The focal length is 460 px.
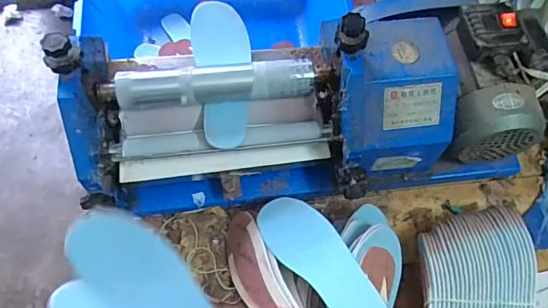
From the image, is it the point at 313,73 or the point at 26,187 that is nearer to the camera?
the point at 313,73

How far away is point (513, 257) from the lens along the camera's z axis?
62.4 cm

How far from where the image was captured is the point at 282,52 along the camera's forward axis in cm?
71.7

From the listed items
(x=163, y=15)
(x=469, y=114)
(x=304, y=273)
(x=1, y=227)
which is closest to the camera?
(x=304, y=273)

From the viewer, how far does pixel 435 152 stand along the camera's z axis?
656 millimetres

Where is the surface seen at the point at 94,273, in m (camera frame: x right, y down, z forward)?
(-0.187, 0.125, 0.486)

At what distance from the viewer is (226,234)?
710 mm

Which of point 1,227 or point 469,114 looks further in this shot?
point 1,227

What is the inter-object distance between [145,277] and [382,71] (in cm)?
37.6

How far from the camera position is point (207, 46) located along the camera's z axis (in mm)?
677

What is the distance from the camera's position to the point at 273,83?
2.006 ft

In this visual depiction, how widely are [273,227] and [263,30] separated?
0.763 m

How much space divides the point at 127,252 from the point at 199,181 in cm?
22.9

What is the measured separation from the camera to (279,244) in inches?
24.43

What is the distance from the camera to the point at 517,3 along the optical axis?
3.740 feet

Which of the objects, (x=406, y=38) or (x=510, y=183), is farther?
(x=510, y=183)

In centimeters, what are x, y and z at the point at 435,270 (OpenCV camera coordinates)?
(22.5, 16.1, 62.6)

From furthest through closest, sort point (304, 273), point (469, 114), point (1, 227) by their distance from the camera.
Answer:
point (1, 227), point (469, 114), point (304, 273)

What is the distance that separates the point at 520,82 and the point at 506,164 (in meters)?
0.144

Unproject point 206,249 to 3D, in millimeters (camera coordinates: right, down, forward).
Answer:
(-102, 146, 700)

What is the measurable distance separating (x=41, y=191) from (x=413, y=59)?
50.63 inches

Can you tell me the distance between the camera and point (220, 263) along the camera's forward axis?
69.1 cm

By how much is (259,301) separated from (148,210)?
0.717ft
